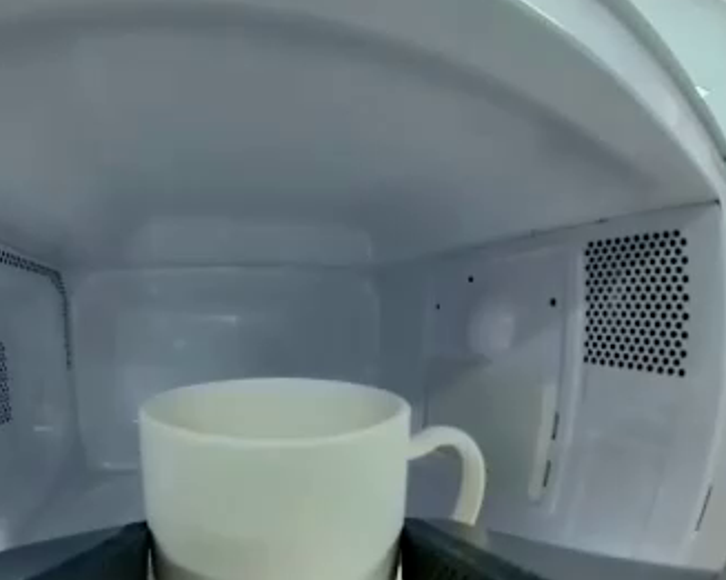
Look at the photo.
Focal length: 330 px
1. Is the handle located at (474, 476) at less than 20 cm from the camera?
yes
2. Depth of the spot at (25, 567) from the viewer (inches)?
I'd estimate 1.1 in.
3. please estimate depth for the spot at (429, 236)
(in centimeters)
22.8 cm.
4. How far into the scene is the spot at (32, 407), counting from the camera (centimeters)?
Close to 16.2 cm.
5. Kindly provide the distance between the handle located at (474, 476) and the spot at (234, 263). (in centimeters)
They're about 24.1 cm apart.
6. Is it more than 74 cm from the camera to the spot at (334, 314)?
no
